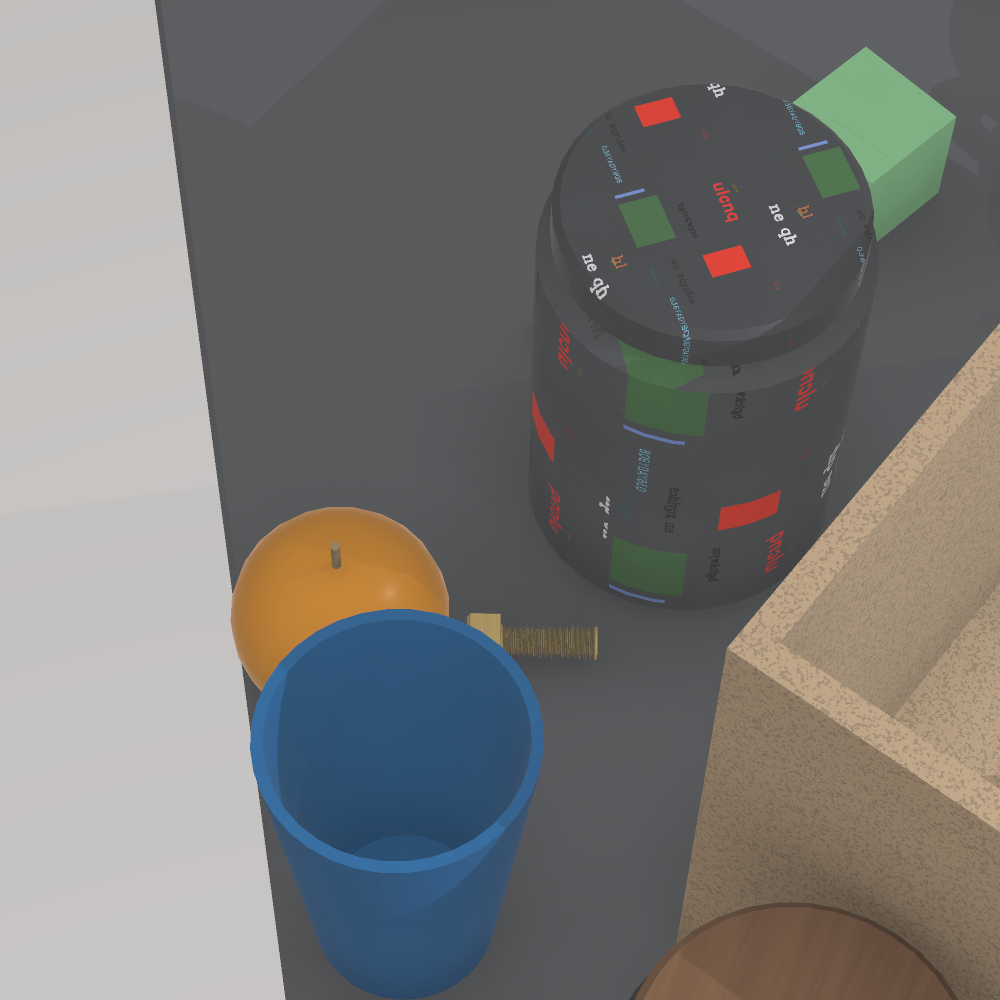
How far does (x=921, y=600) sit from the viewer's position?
0.720m

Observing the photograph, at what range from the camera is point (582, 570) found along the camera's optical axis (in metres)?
0.800

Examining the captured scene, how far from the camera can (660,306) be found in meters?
0.691

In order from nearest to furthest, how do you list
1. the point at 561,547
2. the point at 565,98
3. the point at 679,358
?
the point at 679,358, the point at 561,547, the point at 565,98

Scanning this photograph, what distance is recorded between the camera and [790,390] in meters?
0.710

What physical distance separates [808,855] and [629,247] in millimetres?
159

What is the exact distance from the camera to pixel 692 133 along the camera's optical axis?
720 mm

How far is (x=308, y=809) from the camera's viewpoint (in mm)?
719

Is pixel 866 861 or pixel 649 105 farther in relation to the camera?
pixel 649 105

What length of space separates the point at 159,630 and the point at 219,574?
47mm

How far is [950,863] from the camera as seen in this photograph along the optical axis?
0.610 m

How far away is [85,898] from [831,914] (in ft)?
2.823

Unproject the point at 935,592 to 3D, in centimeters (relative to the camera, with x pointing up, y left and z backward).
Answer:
(-2.4, -11.4, -73.0)

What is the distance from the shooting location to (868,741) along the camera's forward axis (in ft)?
1.951

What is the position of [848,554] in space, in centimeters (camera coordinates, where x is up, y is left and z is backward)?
(-1.2, -7.7, -61.9)

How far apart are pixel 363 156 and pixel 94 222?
0.806 metres

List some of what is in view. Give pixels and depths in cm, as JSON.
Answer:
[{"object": "bolt", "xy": [536, 638], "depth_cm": 78.8}]
